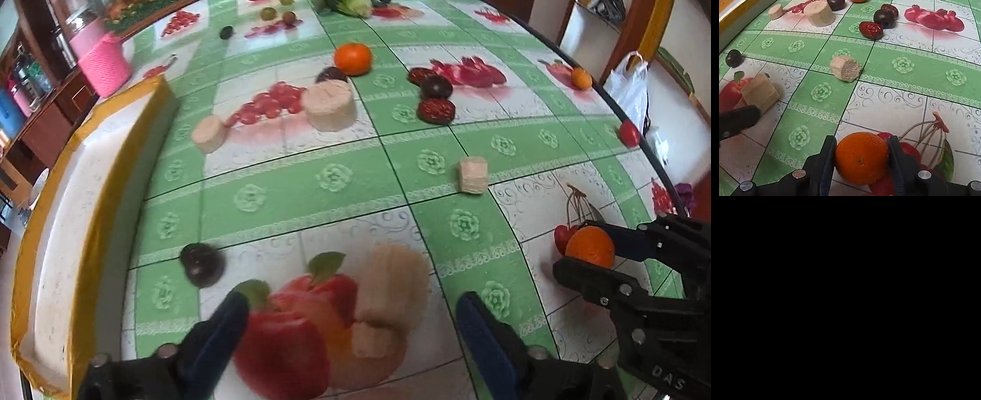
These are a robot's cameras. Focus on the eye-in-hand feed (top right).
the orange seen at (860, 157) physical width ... 1.2 inches.
